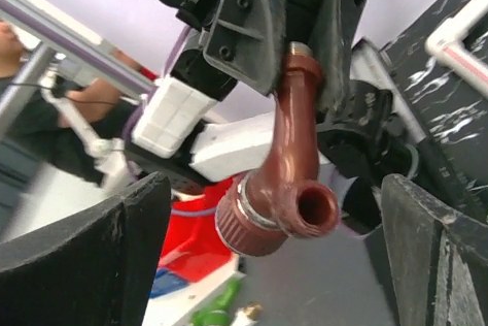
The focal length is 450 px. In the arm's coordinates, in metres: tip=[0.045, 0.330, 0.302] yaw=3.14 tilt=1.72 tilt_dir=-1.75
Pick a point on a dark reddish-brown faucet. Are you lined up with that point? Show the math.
Dark reddish-brown faucet: pixel (276, 205)
Going straight down, the gripper lands at: (320, 213)
Gap right in the image ≈ -0.019 m
Gap up in the image ≈ 0.015 m
Image right, in the arm's axes = (cos(yaw), sin(yaw)) = (cos(3.14), sin(3.14)) = (-1.000, 0.002)
Image up, in the arm's axes = (-sin(yaw), cos(yaw)) = (-0.002, -1.000)
Move = gap right × image right + gap up × image up = -0.019 × (-1.000, 0.002) + 0.015 × (-0.002, -1.000) = (0.019, -0.015) m
Target = tip + move = (0.045, 0.330) + (0.019, -0.015) = (0.064, 0.315) m
Distance to move = √(0.019² + (-0.015)²) = 0.024 m
Lined up (within 0.02 m)? 0.024 ≥ 0.02, so no
